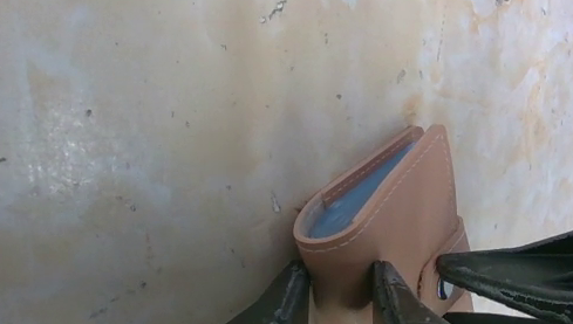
- the point at column 213, row 221 camera range: 5.1 inches.
- the point at column 179, row 73 depth from viewpoint: 4.7 inches.
- depth reading for the point at column 448, row 104: 8.1 inches.
- the point at column 483, row 316 depth value: 6.6 inches.
